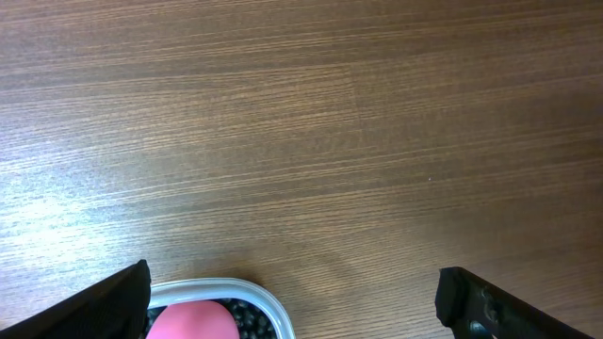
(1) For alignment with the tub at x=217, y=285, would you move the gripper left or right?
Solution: Left
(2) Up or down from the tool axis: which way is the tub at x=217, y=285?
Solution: Down
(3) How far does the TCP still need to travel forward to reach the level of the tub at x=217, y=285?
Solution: 7.7cm
